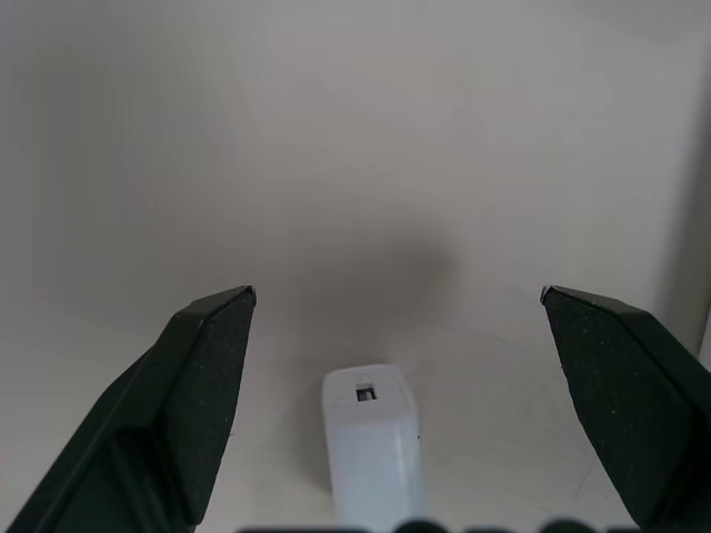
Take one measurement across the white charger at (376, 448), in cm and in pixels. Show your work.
Actual span ~ 2.3 cm
Edge pixels: (328, 454), (418, 444)
Apparent span = sqrt((418 - 328)**2 + (454 - 444)**2) = 91 px
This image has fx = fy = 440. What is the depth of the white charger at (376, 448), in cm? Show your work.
Distance = focal length * actual span / apparent span = 440 * 2.3 / 91 = 11.1 cm
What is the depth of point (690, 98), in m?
0.131
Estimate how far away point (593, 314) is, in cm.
8.1
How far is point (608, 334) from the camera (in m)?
0.077
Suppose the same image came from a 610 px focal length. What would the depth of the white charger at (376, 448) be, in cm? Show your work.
Distance = focal length * actual span / apparent span = 610 * 2.3 / 91 = 15.4 cm
